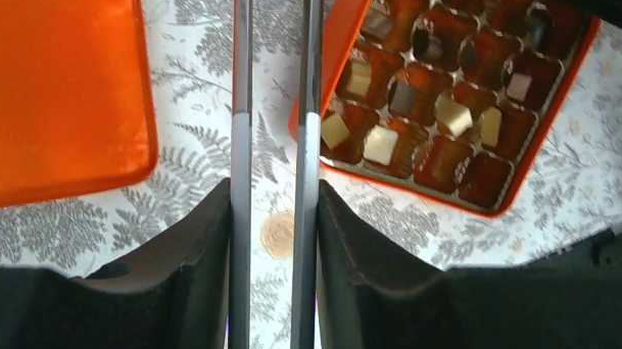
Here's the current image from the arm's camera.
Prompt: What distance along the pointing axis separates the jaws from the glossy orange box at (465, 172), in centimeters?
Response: 12.1

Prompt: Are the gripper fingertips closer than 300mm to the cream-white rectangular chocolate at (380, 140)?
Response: yep

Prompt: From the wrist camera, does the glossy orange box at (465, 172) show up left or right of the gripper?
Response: right

